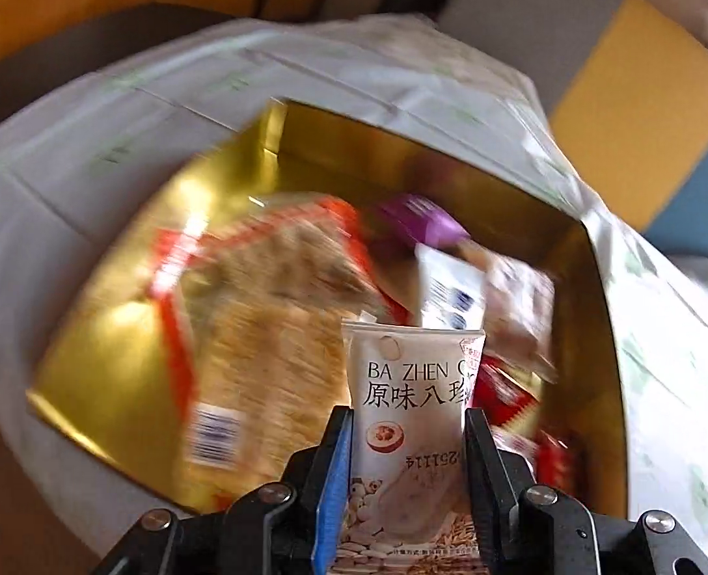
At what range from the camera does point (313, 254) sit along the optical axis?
23.1 cm

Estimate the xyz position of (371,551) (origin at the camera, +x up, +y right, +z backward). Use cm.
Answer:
(-7.1, 0.3, -9.0)

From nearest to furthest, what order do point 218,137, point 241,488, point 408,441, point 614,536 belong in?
point 614,536
point 408,441
point 241,488
point 218,137

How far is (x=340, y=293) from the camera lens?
0.711 ft

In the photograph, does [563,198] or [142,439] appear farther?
[563,198]

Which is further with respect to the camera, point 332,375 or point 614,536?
point 332,375

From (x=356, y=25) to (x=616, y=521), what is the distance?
0.785 metres

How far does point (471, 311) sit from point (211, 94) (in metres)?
0.334

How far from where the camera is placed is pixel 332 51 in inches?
19.09

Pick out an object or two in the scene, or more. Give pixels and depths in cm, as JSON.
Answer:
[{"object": "white printed snack pouch", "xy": [409, 425], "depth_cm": 10.8}, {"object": "gold-lined box", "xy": [598, 327], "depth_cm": 23.0}]

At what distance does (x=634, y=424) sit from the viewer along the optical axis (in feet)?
0.785

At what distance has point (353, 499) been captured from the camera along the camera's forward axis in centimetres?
9.9

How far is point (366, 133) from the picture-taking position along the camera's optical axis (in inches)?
11.56

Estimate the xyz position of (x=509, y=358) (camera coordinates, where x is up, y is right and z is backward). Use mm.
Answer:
(-42, 93, -223)

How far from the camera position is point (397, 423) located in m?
0.109

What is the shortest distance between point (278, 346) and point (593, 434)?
0.184 meters

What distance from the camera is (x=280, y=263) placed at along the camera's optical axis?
22.9cm

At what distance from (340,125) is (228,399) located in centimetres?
22.0
